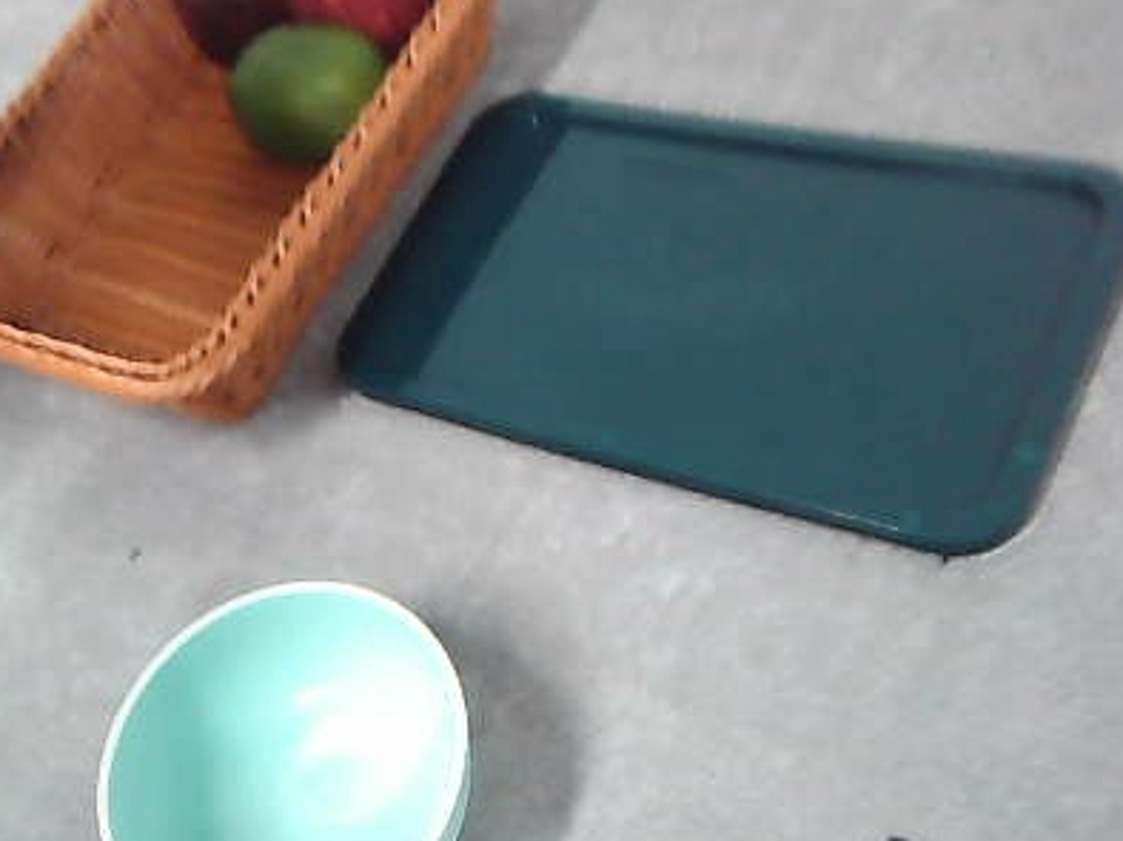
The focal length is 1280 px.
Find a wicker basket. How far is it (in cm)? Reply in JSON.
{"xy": [118, 249], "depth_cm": 59.4}
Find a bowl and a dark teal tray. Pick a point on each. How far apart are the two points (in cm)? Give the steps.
Bowl: pixel (280, 791), depth ≈ 43.7 cm
Dark teal tray: pixel (833, 329), depth ≈ 46.0 cm
Gap in the image plane ≈ 25.4 cm
Depth gap = 46.0 - 43.7 = 2.3 cm
Distance = √(gap in the image plane² + depth gap²) = √(25.4² + 2.3²) = 25.5 cm
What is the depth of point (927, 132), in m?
0.495
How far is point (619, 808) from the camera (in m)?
0.404
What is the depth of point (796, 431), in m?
0.445
